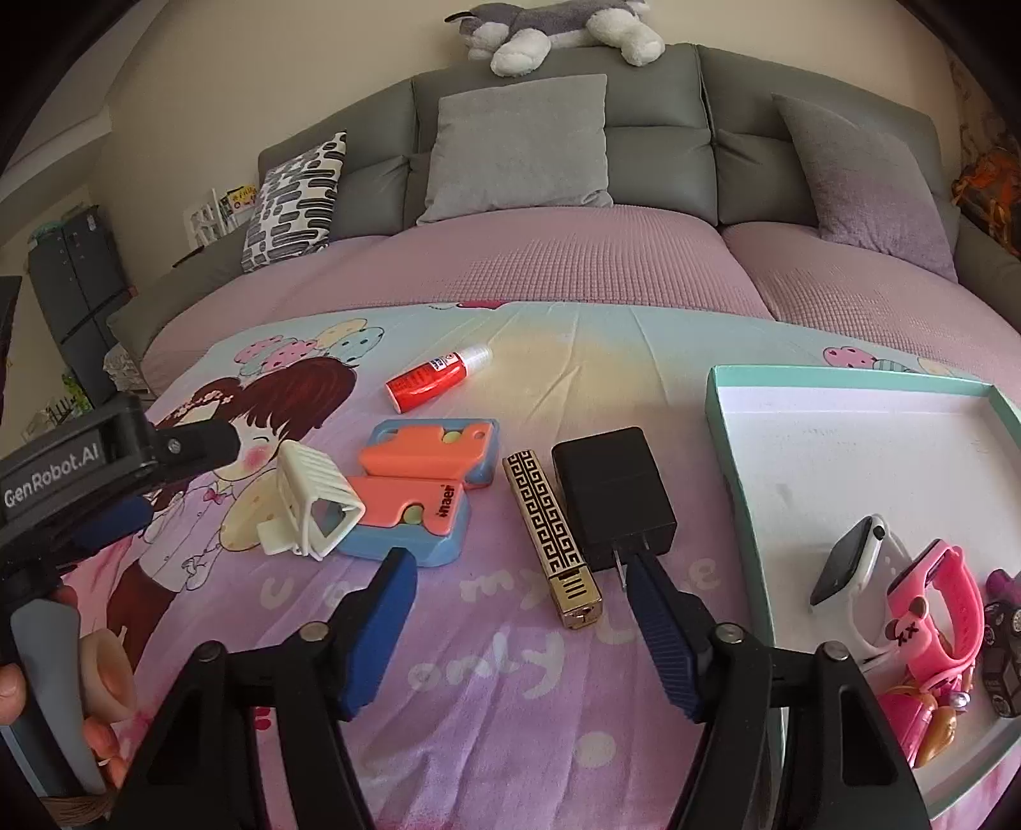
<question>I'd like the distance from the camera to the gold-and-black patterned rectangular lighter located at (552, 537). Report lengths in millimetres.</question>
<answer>I'd say 148 mm.</answer>
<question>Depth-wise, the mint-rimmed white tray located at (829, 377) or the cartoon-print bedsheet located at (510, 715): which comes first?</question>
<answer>Going with the cartoon-print bedsheet.</answer>
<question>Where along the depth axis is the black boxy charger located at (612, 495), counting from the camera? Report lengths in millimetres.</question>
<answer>Its depth is about 149 mm.</answer>
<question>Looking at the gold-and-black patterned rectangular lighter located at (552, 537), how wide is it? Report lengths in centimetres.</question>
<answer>Maybe 1.5 cm.</answer>
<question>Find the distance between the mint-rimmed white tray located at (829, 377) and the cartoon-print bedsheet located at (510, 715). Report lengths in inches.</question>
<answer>Looks like 9.3 in.</answer>
